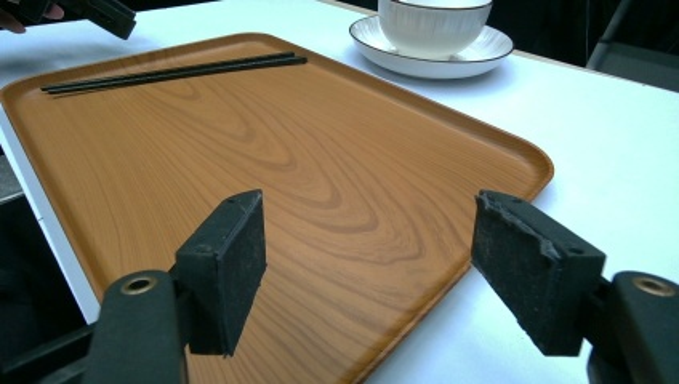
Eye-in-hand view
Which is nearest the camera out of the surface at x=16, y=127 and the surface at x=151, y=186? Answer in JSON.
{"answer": "surface at x=151, y=186"}

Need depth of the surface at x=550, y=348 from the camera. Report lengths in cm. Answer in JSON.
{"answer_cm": 8}

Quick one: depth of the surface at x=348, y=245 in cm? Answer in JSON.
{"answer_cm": 19}

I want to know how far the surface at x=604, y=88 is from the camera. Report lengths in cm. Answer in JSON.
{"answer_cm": 37}

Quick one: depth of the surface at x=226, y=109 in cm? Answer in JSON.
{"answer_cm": 29}

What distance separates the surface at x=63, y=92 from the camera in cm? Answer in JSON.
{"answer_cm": 31}

